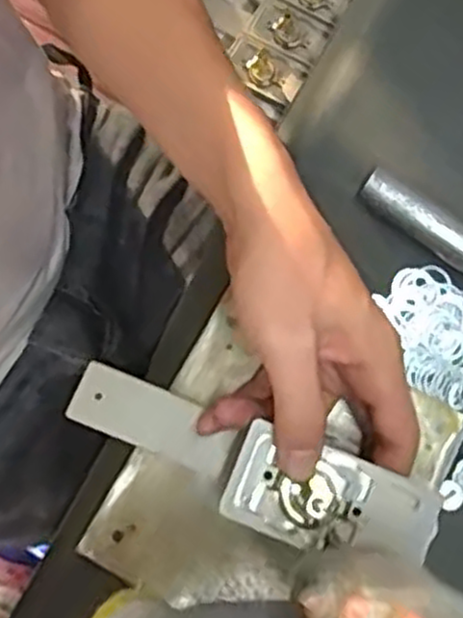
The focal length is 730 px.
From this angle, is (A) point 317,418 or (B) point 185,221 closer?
(A) point 317,418

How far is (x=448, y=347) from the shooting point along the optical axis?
42.1cm

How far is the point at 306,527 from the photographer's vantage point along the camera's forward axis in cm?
34.9

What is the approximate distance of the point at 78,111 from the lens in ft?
1.859

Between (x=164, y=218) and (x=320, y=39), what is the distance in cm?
25.2

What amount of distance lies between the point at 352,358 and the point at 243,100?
0.136 metres

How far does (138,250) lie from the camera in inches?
21.84

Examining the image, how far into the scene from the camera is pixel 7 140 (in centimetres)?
46.3

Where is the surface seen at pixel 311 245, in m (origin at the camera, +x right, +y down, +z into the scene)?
(0.036, -0.028, 0.326)

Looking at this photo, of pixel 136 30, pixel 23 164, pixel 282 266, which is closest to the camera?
pixel 282 266

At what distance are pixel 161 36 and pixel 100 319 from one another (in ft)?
0.731

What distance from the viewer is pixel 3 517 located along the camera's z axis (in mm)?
564

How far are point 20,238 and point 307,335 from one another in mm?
220

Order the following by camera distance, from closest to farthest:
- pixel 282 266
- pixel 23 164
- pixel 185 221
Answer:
pixel 282 266 < pixel 23 164 < pixel 185 221

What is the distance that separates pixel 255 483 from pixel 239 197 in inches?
5.04

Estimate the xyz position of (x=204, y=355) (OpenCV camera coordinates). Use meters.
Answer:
(-0.013, 0.023, 0.409)

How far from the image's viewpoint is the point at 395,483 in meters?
0.343

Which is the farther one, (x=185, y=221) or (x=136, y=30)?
(x=185, y=221)

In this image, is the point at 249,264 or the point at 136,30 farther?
the point at 136,30

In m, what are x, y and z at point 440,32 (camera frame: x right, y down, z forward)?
(0.136, -0.180, 0.445)

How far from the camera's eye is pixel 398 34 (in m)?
0.447

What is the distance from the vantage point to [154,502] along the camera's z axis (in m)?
0.408

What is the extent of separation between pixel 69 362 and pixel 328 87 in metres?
0.253
